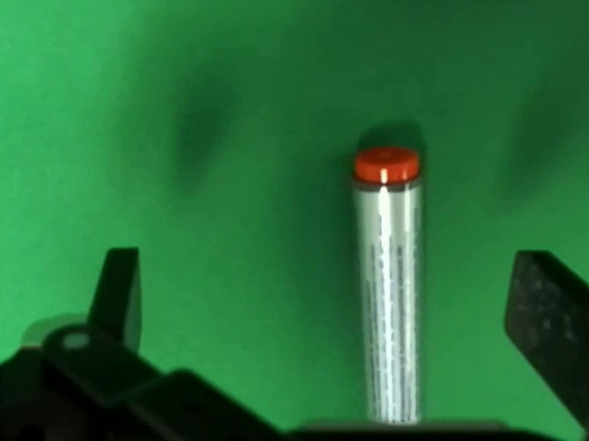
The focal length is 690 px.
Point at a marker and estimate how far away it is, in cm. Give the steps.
Pixel: (392, 294)
Opposite edges: (360, 284), (421, 284)
Size in the image = 421 - 360 = 61 px
Physical size ≈ 1.7 cm
Distance from the camera = focal length * physical size / size in the image = 690 * 1.7 / 61 = 19.2 cm
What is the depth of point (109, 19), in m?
0.186
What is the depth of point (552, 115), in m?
0.192
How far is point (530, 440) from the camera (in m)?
0.094
